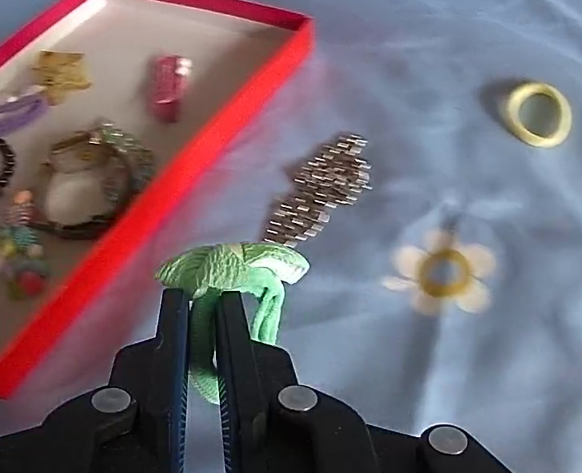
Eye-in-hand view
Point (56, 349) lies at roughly 20.2 centimeters from the camera.
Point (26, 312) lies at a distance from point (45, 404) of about 5.3 centimeters.
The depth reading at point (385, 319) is 19.9 centimeters.
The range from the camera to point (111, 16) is 36.6 centimeters.
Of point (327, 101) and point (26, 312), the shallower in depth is point (26, 312).
